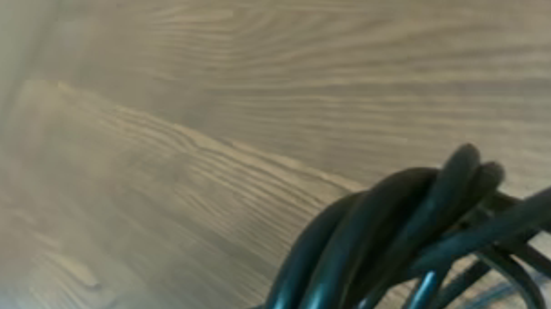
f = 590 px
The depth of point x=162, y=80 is 23.9 inches.
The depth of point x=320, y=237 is 3.4 inches.
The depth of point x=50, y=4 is 36.4 inches.
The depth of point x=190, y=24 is 24.2 inches.
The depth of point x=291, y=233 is 15.7 inches.
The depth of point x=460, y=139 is 13.3 inches.
